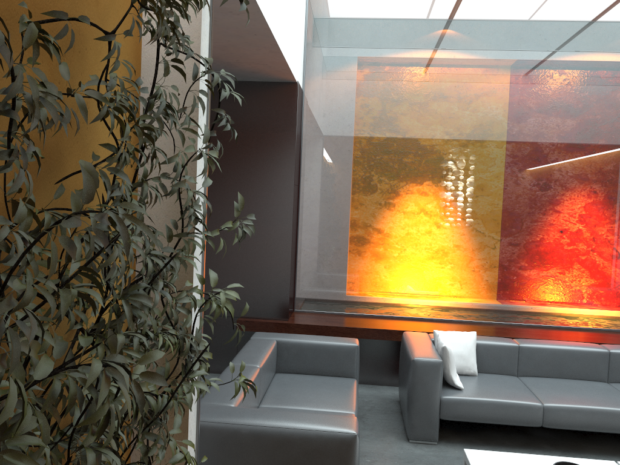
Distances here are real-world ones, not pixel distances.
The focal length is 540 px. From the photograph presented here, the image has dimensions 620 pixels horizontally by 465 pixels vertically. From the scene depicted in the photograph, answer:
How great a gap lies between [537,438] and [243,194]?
3.42m

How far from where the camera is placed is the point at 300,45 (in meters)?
5.44

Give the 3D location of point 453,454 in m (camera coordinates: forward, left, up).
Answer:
(3.96, -1.06, -1.64)

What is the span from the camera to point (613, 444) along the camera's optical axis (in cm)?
425

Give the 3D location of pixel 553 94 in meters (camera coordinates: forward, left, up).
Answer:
(5.58, -2.53, 1.44)

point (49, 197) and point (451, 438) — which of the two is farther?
point (451, 438)

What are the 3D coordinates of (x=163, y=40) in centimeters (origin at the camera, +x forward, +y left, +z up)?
(184, 50, 66)

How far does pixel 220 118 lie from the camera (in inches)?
81.8

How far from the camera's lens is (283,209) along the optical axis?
5410 mm

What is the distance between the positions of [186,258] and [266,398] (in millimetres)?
2250

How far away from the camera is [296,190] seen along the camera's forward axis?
18.5 feet

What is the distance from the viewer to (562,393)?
422 cm

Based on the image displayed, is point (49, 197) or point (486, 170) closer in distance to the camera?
point (49, 197)

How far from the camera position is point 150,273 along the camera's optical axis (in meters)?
1.68

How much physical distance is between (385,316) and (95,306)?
499cm

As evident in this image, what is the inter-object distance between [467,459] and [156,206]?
2.71 m

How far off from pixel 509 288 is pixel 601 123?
6.37 ft

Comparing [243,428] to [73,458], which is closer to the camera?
[73,458]

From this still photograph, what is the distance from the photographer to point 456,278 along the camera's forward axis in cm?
576

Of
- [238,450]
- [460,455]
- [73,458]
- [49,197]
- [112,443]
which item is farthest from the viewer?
[460,455]

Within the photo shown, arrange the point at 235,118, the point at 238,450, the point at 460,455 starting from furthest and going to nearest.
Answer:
the point at 235,118 > the point at 460,455 > the point at 238,450

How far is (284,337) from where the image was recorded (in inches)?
178

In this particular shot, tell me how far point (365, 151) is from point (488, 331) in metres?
2.26
